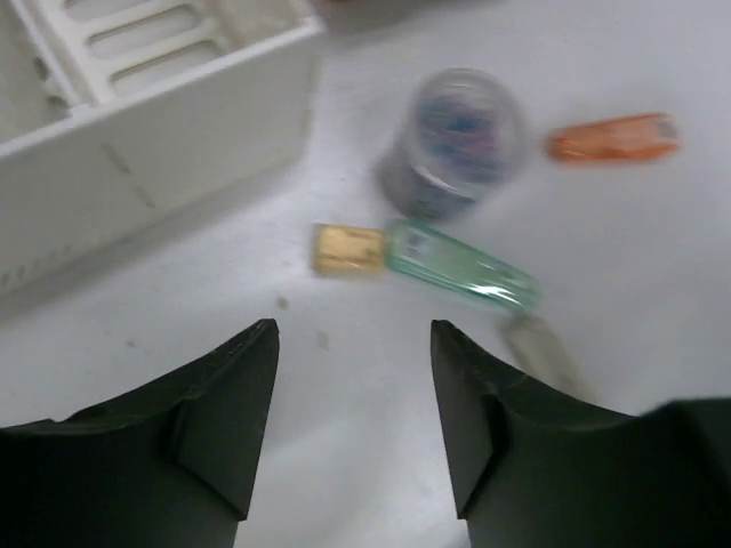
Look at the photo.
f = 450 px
Measured from the fingertips, the yellow eraser at (344,248) is 8 cm away.
In the photo, the green translucent case at (419,251) is found to the right of the gripper.
The approach depth from the fingertips to the green translucent case at (419,251) is about 7 cm.
